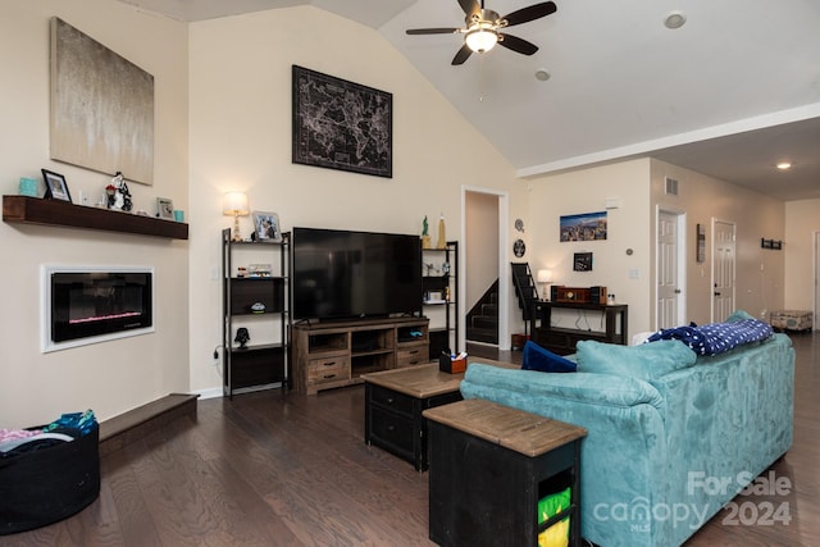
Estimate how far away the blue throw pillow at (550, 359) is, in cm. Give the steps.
Edge pixels: (522, 356), (576, 363)
Physical span ≈ 27.0 cm
Apparent span = √((576 − 522)² + (363 − 356)²) = 54 px
Focal length ≈ 450 px
Depth = focal length × physical span / apparent span = 450 × 27.0 / 54 = 225.0 cm
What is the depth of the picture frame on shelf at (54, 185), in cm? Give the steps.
Edge pixels: (41, 169), (71, 202)
Physical span ≈ 28.4 cm
Apparent span = √((71 − 41)² + (202 − 169)²) = 45 px
Depth = focal length × physical span / apparent span = 450 × 28.4 / 45 = 284.0 cm
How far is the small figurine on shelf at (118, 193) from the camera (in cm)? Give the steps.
Edge pixels: (117, 171), (119, 210)
Physical span ≈ 29.3 cm
Apparent span = √((119 − 117)² + (210 − 171)²) = 39 px
Depth = focal length × physical span / apparent span = 450 × 29.3 / 39 = 338.1 cm
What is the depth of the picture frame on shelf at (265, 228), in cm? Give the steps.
Edge pixels: (267, 211), (267, 241)
Physical span ≈ 30.3 cm
Apparent span = 241 − 211 = 30 px
Depth = focal length × physical span / apparent span = 450 × 30.3 / 30 = 454.5 cm
